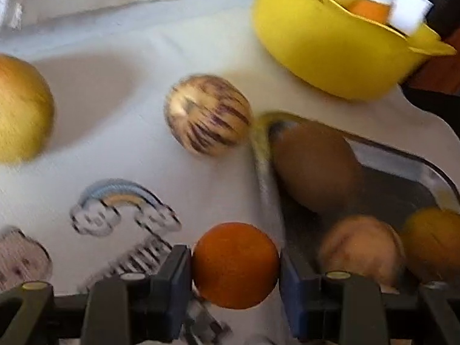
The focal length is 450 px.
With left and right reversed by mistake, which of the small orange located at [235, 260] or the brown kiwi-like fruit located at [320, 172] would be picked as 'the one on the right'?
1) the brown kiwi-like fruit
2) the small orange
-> 2
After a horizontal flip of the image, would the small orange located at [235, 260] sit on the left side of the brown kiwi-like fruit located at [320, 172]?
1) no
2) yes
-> 1
